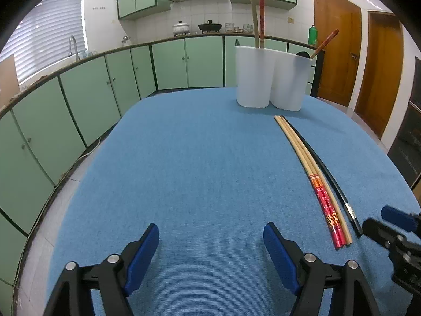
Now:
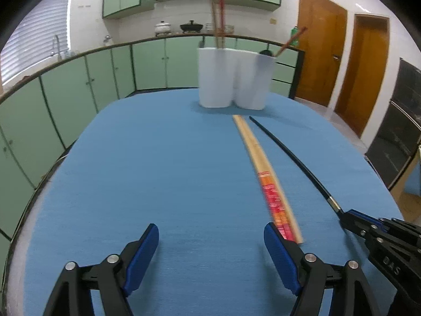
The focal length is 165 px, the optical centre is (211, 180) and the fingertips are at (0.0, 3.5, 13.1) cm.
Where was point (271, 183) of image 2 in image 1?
[322, 185]
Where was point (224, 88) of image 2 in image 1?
[263, 88]
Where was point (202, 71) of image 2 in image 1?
[241, 71]
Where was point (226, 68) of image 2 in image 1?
[265, 68]
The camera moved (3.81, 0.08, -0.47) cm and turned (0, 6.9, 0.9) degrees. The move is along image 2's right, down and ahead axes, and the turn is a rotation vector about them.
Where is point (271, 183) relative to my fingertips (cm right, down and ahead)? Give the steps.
Same point in image 1: (322, 185)
Lens distortion: too large to triangulate
Estimated depth ~ 17.5 cm
Right of the camera ~ 6.8 cm
Down from the camera ~ 0.3 cm
Offset = (right, down, depth) - fingertips = (6.8, 0.3, 17.5) - (0.0, 3.5, 13.1) = (6.8, -3.2, 4.4) cm
Between the fingers? no
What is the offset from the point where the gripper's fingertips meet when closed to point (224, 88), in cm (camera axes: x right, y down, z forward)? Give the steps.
Same point in image 1: (263, 88)
Lens distortion: too large to triangulate
Estimated depth ~ 27.7 cm
Right of the camera ~ 2.5 cm
Down from the camera ~ -17.5 cm
Offset = (right, down, depth) - fingertips = (2.5, -17.5, 27.7) - (0.0, 3.5, 13.1) = (2.5, -21.0, 14.6) cm
Between the fingers? no
